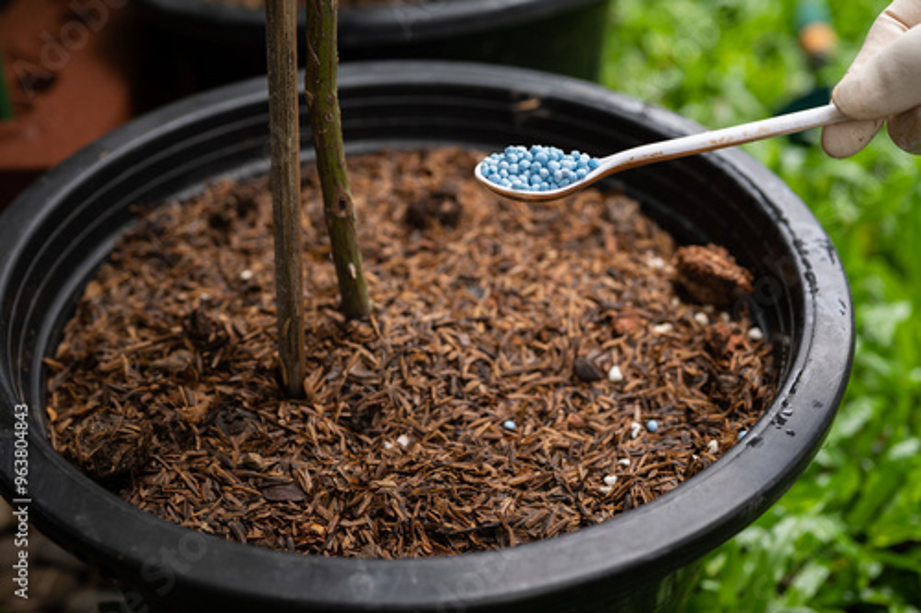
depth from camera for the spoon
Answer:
20.0 inches.
